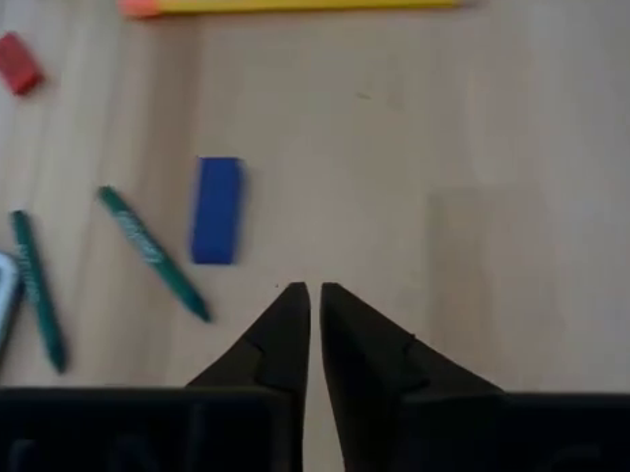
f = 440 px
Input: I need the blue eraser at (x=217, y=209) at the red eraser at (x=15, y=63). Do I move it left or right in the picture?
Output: left
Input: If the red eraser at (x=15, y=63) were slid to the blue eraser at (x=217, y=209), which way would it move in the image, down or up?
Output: down
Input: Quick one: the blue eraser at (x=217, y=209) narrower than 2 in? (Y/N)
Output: Y
